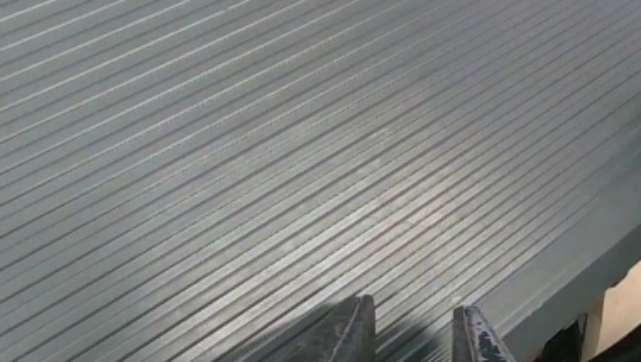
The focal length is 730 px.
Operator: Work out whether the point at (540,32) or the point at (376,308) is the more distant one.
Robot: The point at (540,32)
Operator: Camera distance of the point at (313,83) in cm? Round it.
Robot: 16 centimetres
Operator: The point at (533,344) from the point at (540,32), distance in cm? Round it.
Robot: 8 centimetres
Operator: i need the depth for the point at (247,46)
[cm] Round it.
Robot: 16 centimetres
